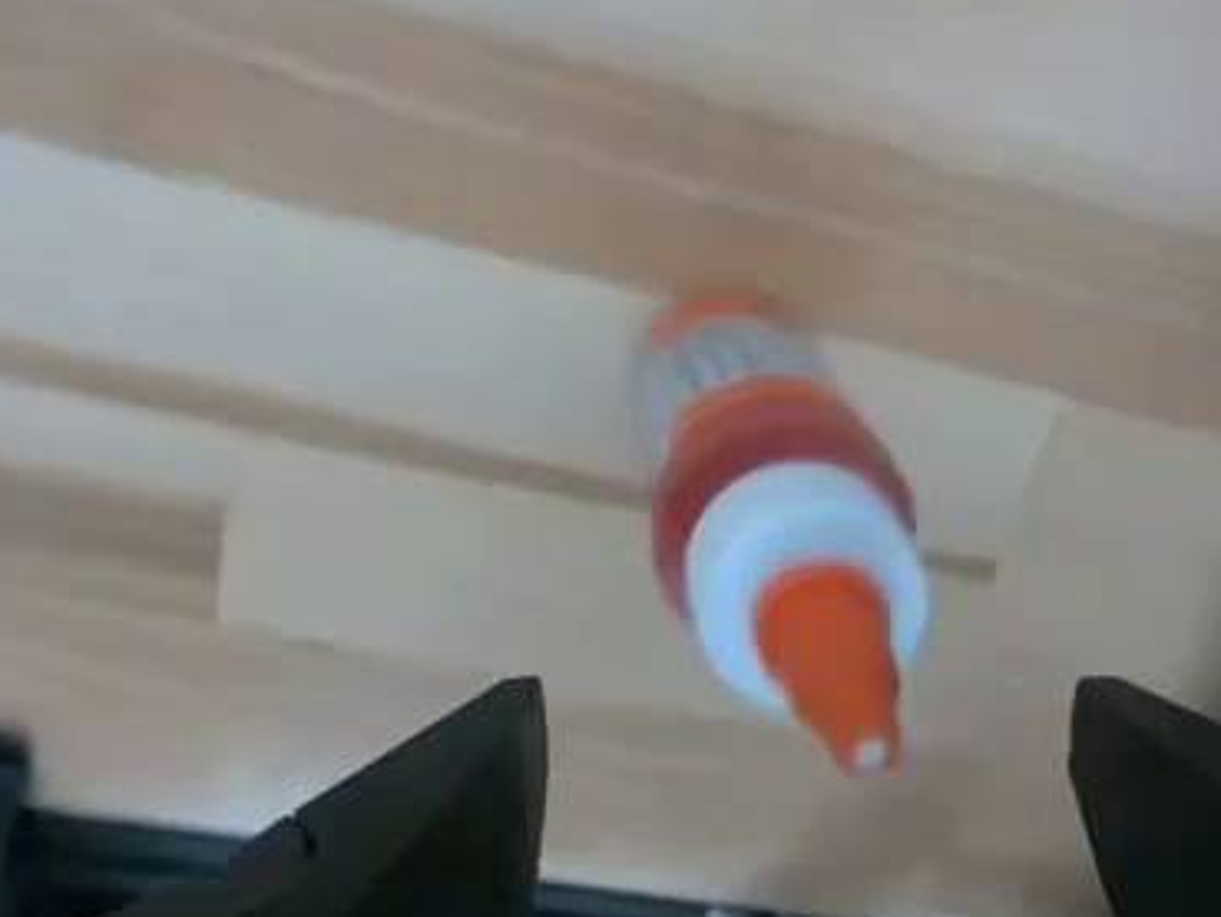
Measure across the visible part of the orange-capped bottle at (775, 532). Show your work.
Actual size ≈ 3.2 cm
Opposite edges: (655, 542), (915, 521)
Apparent size = √((915 − 655)² + (542 − 521)²) = 261 px
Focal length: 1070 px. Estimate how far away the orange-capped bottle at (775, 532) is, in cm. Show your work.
Depth = focal length × actual size / apparent size = 1070 × 3.2 / 261 = 13.1 cm
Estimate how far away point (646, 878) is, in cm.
27.0
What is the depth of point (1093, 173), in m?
0.204
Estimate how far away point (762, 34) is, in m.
0.188
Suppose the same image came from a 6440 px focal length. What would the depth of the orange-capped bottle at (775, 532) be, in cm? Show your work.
Depth = focal length × actual size / apparent size = 6440 × 3.2 / 261 = 79.0 cm
